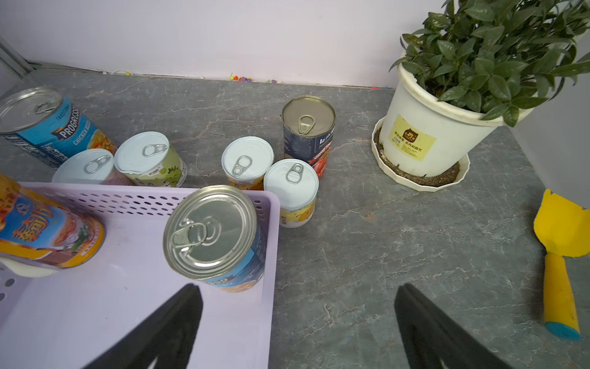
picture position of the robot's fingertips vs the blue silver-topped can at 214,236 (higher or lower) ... lower
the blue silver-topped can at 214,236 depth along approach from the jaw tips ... 0.086 m
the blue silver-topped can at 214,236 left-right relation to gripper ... left
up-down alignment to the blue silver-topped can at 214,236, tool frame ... down: 0.041 m
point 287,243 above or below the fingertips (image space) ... above
